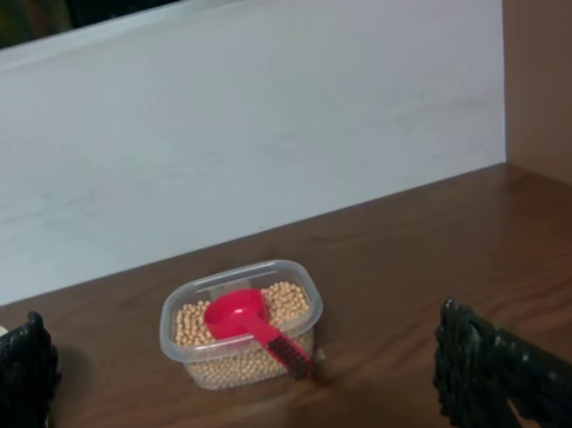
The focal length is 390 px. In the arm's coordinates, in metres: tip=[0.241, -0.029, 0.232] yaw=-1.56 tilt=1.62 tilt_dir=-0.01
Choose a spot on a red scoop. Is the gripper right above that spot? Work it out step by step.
Red scoop: at (237, 314)
Spot straight below the gripper: below the image
Gap right in the image ~ -0.040 m
Gap up in the image ~ 0.251 m
Image right, in the arm's axes = (cos(yaw), sin(yaw)) = (cos(-1.56), sin(-1.56)) = (0.011, -1.000)
Image up, in the arm's axes = (-sin(yaw), cos(yaw)) = (1.000, 0.011)
Move = gap right * image right + gap up * image up = -0.040 * (0.011, -1.000) + 0.251 * (1.000, 0.011) = (0.251, 0.043) m
Goal = tip + move = (0.241, -0.029) + (0.251, 0.043) = (0.492, 0.014) m
Length of the move = sqrt(0.251**2 + 0.043**2) = 0.255 m
Lined up (within 0.02 m)? 0.255 >= 0.02, so no
